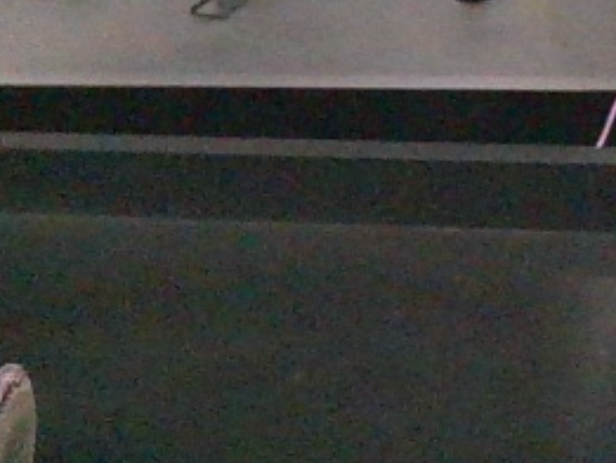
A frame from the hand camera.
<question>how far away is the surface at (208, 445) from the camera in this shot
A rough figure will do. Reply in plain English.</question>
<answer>Around 63cm.</answer>
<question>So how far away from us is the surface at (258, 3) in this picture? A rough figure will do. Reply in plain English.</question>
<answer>The surface at (258, 3) sits about 122cm away.</answer>
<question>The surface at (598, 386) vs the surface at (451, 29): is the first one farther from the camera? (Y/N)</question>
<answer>N</answer>
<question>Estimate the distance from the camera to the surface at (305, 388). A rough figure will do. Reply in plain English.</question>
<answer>Depth: 67cm.</answer>
